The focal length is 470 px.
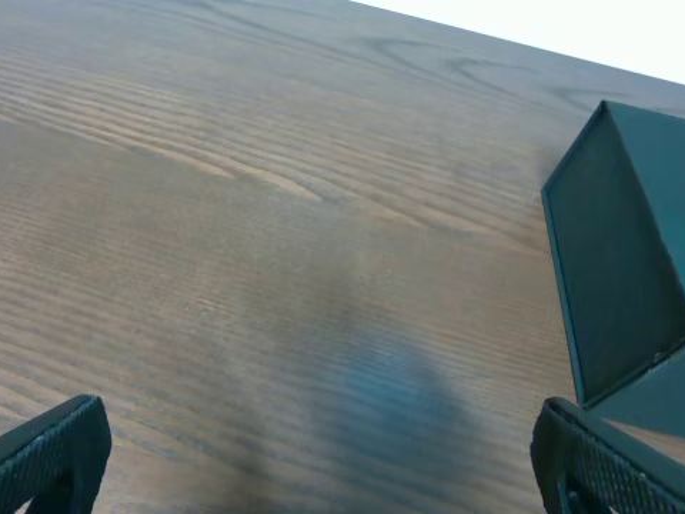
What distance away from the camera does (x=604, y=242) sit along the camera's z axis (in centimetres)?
26.9

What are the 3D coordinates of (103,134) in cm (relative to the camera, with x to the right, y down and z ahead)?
(-16.9, -8.6, 31.7)

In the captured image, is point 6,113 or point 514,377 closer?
point 514,377

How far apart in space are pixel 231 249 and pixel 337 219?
7.4cm

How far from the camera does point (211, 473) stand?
0.20 meters

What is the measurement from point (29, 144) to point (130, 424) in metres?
0.21

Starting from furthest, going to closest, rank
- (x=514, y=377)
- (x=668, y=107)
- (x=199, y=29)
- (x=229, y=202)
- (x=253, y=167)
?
(x=668, y=107), (x=199, y=29), (x=253, y=167), (x=229, y=202), (x=514, y=377)

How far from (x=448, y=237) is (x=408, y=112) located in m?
0.15

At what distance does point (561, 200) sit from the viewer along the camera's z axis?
334 mm

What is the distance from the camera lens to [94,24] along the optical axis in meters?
0.41

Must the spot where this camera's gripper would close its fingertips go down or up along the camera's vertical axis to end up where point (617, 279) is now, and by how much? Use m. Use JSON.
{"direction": "up", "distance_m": 0.022}

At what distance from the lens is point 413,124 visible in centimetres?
39.8

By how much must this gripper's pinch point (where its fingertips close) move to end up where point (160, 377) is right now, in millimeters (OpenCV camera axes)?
(-81, 24, 121)

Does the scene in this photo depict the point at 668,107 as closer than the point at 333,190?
No

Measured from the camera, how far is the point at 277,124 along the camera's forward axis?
1.185 feet

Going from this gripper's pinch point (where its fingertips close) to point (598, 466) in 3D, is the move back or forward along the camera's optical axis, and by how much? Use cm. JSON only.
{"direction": "back", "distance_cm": 1.9}

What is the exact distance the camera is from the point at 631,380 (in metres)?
0.22

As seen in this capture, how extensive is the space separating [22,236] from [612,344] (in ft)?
1.05

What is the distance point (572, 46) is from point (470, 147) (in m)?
0.29

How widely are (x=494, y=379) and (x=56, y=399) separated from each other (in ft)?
0.71

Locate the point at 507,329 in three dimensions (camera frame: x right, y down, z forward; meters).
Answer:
(0.096, 0.042, 0.276)

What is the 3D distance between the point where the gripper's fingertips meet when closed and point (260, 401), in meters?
0.13

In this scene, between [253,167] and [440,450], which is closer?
[440,450]

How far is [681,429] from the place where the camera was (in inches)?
9.65

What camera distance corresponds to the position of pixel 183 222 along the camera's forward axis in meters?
0.28

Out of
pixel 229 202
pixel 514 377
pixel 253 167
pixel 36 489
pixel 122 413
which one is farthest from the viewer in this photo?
pixel 253 167

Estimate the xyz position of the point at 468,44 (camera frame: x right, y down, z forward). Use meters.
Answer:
(0.141, -0.238, 0.526)
